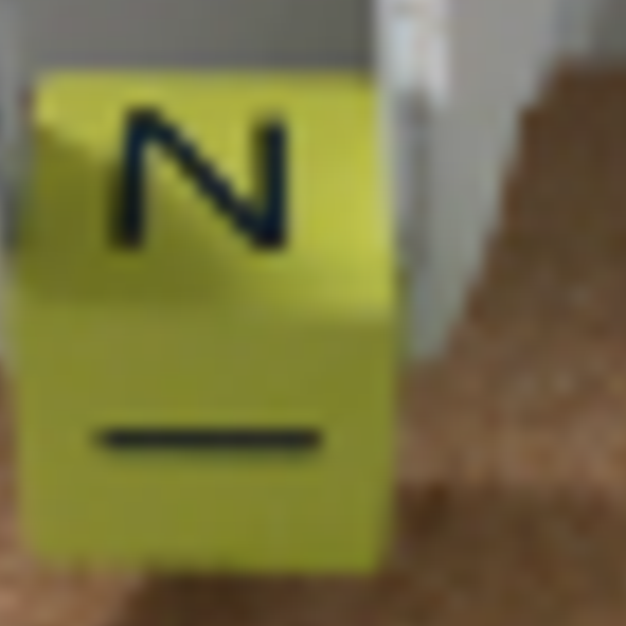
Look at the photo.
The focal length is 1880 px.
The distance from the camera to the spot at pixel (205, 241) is 175 millimetres.
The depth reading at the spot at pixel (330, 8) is 465 millimetres.
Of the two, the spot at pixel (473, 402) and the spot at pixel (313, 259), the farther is the spot at pixel (473, 402).
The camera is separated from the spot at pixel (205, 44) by 464 millimetres.
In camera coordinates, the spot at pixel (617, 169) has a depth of 359 millimetres.
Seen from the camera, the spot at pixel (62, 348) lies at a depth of 172 millimetres.
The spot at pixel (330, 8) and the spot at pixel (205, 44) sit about 32 millimetres from each other.
